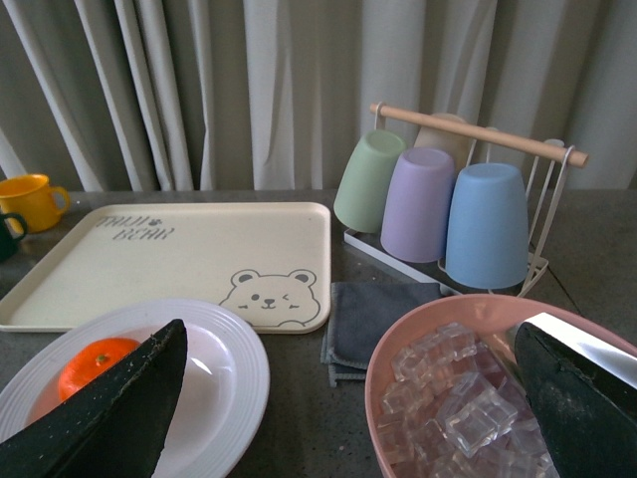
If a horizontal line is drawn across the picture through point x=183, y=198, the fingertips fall below it.
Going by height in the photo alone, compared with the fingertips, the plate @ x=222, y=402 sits lower.
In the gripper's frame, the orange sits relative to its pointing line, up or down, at 164 mm down.
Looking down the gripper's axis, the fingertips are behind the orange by 152 mm.
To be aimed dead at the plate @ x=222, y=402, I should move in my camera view down.
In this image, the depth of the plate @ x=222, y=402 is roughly 327 mm.
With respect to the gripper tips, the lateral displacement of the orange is 180 mm to the left.
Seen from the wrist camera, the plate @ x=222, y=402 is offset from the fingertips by 88 mm to the left.
